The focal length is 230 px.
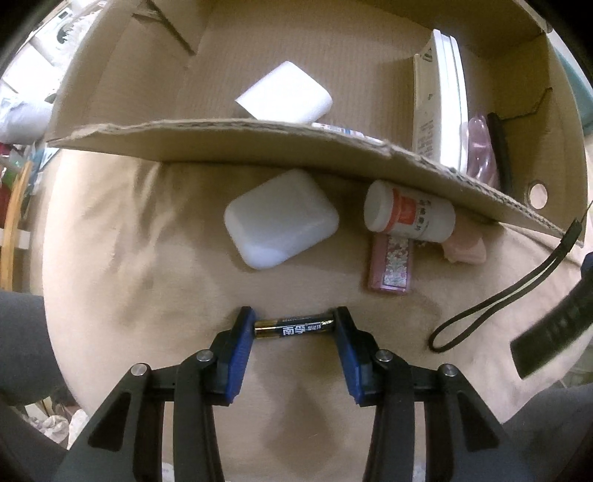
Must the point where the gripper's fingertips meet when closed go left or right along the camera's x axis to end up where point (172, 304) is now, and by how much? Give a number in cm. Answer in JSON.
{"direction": "left", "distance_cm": 6.6}

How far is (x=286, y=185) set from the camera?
102 millimetres

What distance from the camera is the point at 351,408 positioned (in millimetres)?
106

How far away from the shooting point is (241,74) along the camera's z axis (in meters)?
0.116

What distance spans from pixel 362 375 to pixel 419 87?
165 mm

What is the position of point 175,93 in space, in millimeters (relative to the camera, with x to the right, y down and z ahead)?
(-84, -112, 116)

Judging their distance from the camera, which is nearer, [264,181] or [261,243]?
[261,243]

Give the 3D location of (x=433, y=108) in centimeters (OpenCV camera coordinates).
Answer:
(7.5, -7.8, 8.9)

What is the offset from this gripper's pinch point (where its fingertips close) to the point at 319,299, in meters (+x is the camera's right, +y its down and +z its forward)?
(0.013, -0.011, -0.017)

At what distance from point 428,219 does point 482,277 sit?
8.3cm

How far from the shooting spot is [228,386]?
63 mm

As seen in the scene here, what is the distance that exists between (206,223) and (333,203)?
69 mm

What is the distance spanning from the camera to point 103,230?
11.4 cm

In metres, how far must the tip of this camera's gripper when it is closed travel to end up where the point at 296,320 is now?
0.023

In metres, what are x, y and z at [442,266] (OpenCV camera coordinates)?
(0.090, 0.008, 0.117)

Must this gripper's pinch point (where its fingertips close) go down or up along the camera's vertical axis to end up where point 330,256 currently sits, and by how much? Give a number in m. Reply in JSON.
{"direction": "up", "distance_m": 0.032}

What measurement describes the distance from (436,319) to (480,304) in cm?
4.2

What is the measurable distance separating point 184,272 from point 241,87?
12.1 cm

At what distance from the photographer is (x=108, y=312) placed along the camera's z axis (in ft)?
0.353

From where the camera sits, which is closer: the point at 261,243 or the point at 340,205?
the point at 261,243

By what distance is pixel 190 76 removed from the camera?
11.5 cm

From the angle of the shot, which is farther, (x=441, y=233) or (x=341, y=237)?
(x=341, y=237)

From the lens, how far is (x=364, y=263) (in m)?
0.116

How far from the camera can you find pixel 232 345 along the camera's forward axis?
82 mm

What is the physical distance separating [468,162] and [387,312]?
3.58 inches
